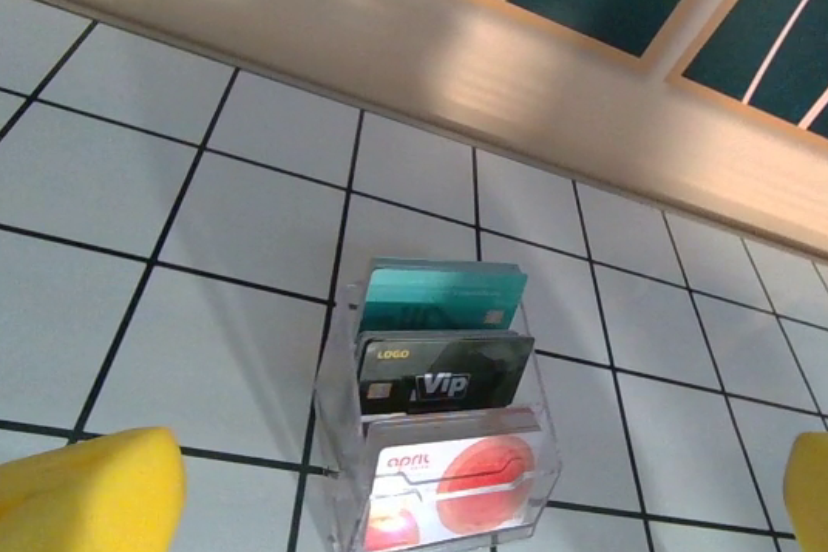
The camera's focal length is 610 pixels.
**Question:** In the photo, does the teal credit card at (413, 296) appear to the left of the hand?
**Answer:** Yes.

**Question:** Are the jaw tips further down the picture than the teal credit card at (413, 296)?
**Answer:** Yes.

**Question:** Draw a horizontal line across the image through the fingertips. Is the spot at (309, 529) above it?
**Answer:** No.

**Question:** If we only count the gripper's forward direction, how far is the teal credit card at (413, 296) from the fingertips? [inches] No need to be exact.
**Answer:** 8 in.

